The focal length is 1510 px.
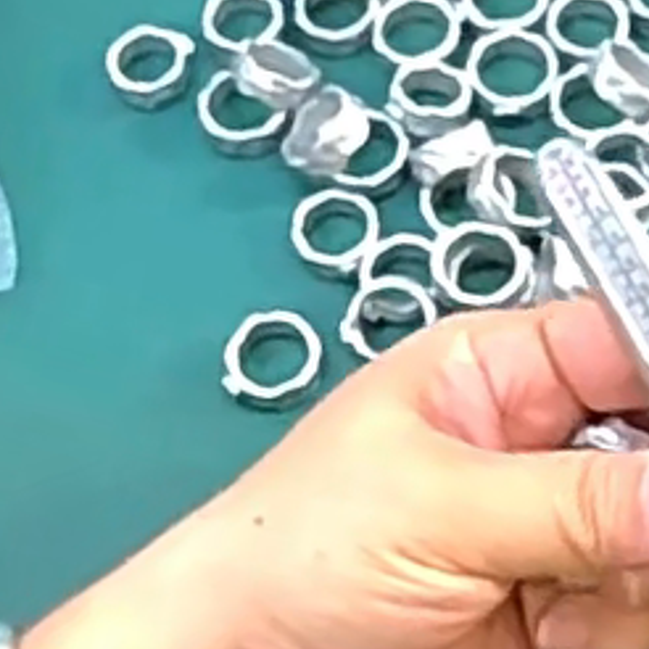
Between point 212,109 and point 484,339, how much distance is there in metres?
0.124

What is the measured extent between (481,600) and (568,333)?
55 millimetres

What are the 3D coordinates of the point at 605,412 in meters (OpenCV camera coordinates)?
(0.054, 0.017, 0.288)

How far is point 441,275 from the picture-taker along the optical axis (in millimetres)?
344

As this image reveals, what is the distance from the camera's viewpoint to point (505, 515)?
0.844ft

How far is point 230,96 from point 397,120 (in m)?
0.044

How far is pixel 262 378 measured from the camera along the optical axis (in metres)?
0.351

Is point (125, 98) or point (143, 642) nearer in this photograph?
point (143, 642)

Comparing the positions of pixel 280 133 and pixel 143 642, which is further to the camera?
pixel 280 133

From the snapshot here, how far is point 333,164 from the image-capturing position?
364 millimetres

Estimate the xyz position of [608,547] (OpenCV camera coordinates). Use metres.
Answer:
(0.048, 0.038, 0.254)

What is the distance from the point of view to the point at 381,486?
264mm

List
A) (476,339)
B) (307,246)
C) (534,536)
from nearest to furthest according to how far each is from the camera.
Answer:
1. (534,536)
2. (476,339)
3. (307,246)

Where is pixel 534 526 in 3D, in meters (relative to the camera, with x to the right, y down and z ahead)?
(0.036, 0.035, 0.257)

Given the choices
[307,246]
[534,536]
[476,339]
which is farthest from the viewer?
[307,246]

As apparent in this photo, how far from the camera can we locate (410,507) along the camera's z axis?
26.0 cm

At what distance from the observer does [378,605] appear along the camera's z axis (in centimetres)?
25.8

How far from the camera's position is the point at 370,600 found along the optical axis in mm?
258

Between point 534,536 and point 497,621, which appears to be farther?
point 497,621

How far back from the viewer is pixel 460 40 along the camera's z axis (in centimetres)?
38.1

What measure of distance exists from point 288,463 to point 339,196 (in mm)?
104

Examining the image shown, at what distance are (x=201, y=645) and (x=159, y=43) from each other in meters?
0.177

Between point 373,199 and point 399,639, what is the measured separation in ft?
0.439
